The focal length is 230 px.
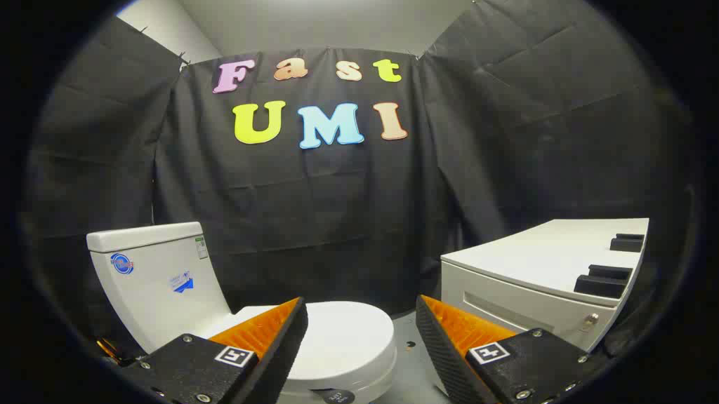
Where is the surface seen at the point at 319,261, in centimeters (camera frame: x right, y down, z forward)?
(-20.6, 35.5, 114.2)

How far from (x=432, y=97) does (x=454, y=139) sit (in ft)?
1.506

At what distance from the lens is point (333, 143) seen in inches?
50.60

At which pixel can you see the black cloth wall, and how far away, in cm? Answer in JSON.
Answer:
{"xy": [316, 223], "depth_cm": 117.5}

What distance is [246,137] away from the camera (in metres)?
1.165

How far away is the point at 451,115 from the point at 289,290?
4.696 ft

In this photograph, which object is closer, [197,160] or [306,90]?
[197,160]

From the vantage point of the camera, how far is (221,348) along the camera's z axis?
6.5 cm

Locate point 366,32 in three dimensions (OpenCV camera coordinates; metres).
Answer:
(0.044, -1.773, 1.538)

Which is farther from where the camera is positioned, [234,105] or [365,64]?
[365,64]

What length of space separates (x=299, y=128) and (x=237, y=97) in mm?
519

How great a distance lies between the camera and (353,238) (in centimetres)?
121.0

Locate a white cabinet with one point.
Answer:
(533, 279)

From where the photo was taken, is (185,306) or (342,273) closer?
(185,306)

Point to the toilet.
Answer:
(302, 363)

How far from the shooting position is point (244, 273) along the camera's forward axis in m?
1.040

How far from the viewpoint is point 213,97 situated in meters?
1.122

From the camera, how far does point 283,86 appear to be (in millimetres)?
1288

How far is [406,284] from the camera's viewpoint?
1258mm

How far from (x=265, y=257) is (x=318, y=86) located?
4.080ft
